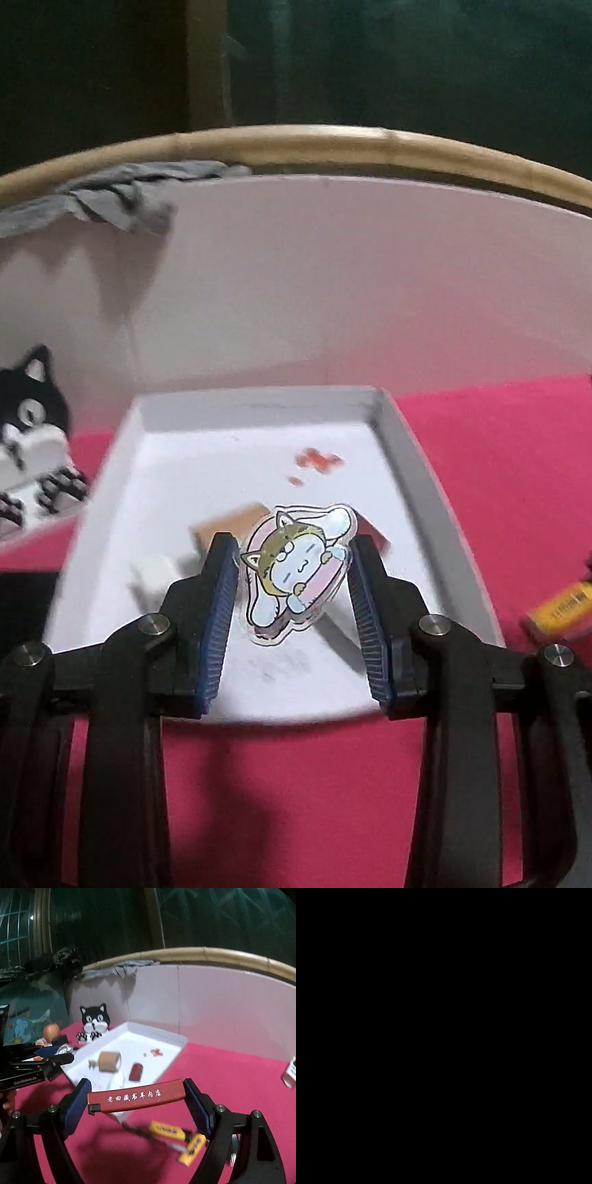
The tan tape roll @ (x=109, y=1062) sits 0.34 m from the camera.
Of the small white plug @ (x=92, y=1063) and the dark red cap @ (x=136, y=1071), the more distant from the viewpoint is the small white plug.
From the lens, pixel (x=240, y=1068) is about 0.32 m away.
